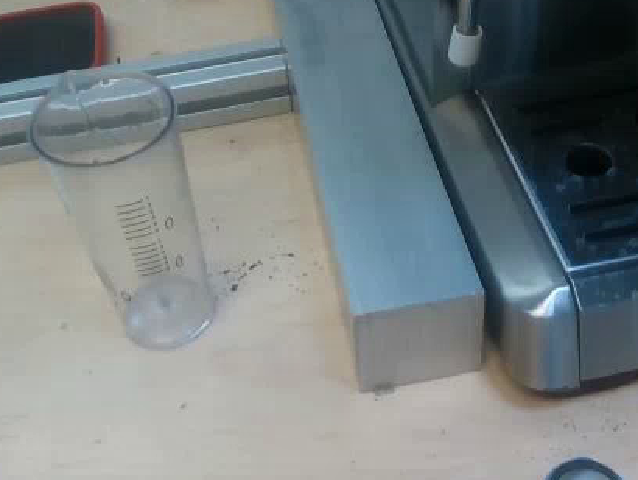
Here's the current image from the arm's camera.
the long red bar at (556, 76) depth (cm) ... Not in this picture.
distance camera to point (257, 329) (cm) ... 41.3
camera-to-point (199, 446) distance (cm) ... 37.6
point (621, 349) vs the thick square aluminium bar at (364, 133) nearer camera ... point (621, 349)
